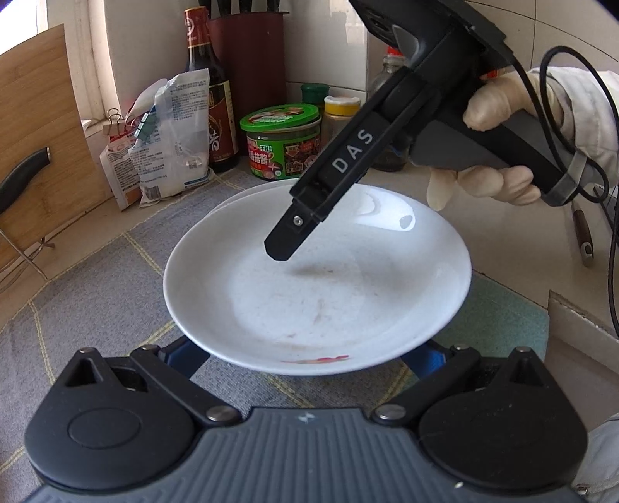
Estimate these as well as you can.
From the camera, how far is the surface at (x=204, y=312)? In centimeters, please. ~13.6 cm
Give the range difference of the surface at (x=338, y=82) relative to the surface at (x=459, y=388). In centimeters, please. ~28.5 cm
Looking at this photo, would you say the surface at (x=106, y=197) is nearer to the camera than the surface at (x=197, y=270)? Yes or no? no
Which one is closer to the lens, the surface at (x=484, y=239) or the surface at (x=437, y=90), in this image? the surface at (x=437, y=90)
